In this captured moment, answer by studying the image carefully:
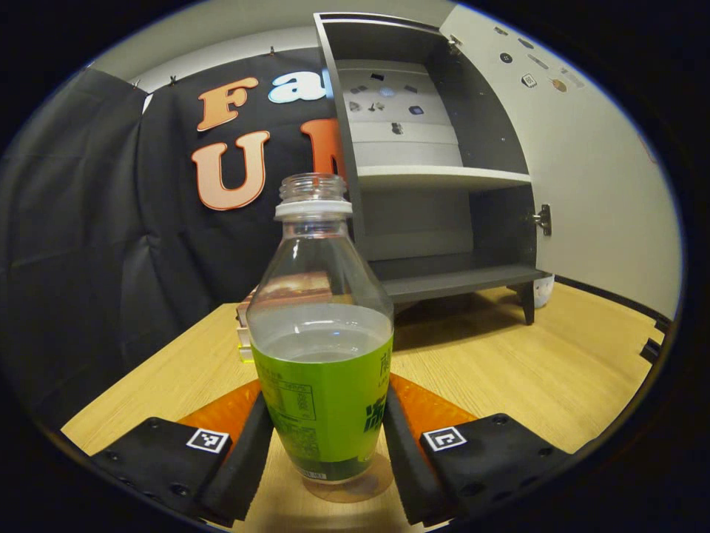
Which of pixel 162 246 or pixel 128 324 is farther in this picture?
pixel 162 246

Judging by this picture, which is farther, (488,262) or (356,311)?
(488,262)

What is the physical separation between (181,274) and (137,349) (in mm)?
381

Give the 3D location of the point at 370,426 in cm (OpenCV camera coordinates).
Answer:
(1.0, 8.4, 8.7)

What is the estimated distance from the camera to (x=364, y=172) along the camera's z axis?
12.05 inches

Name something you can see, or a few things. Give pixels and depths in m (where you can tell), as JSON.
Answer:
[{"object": "bottle", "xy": [320, 348], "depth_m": 0.076}, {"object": "metal hinge", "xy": [543, 219]}, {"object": "pale wood-grain tabletop", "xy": [520, 370]}, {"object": "cabinet", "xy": [438, 169], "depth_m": 0.312}, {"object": "coaster", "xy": [353, 488]}]

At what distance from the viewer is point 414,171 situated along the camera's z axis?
1.012 feet

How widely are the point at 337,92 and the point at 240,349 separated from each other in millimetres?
529

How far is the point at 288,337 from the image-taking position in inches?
3.04

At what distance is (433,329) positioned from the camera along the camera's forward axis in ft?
1.50

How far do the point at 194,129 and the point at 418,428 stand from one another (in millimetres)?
1103

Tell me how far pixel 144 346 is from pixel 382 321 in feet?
2.94

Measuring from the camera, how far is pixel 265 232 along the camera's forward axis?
0.75 m

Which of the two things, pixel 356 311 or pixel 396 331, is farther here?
pixel 396 331

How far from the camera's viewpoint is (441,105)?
563 mm

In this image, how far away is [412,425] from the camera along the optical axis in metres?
0.08

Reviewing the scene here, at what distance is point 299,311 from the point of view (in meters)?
0.08

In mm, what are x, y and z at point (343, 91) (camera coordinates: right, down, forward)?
(-12, -612, 538)
